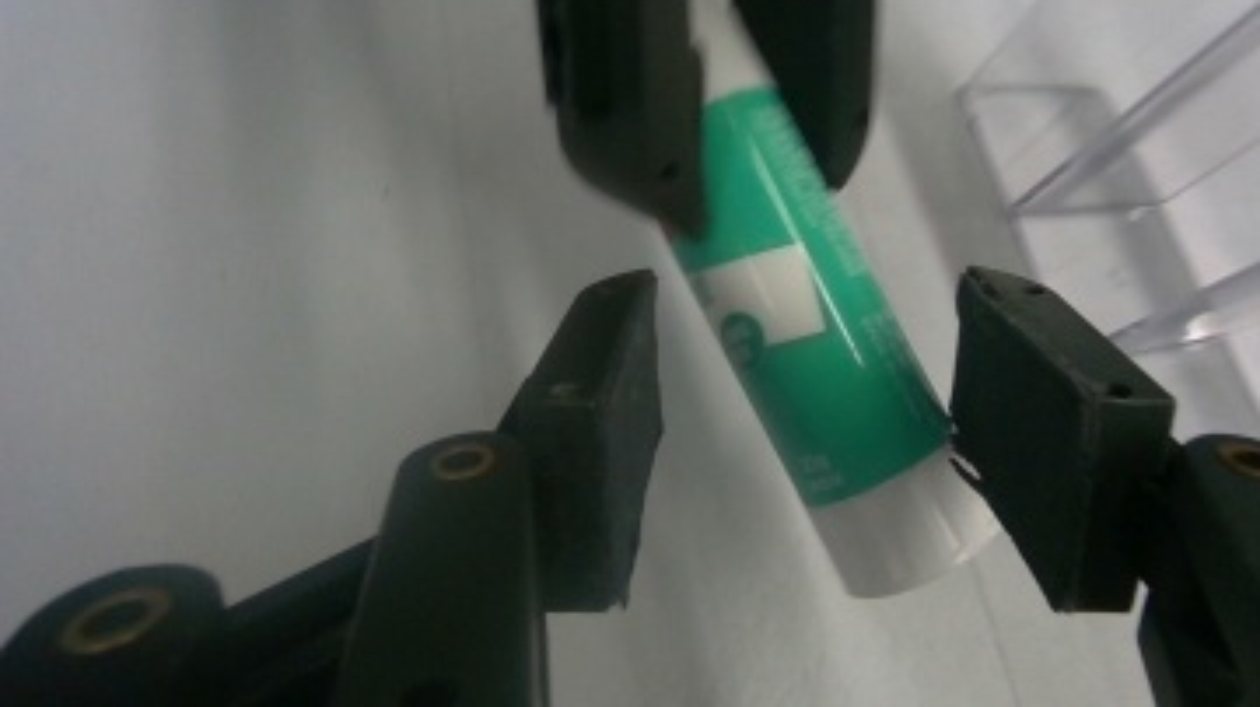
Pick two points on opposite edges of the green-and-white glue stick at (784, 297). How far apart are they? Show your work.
Actual span ≈ 2.2 cm
Edge pixels: (719, 332), (862, 258)
Apparent span = √((862 − 719)² + (332 − 258)²) = 161 px
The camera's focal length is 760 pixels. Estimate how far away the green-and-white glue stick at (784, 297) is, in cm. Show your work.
Depth = focal length × actual span ÷ apparent span = 760 × 2.2 ÷ 161 = 10.4 cm
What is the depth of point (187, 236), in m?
0.138
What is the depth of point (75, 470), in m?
0.120
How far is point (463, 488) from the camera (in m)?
0.062
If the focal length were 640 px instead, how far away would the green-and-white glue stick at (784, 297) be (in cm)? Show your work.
Depth = focal length × actual span ÷ apparent span = 640 × 2.2 ÷ 161 = 8.7 cm
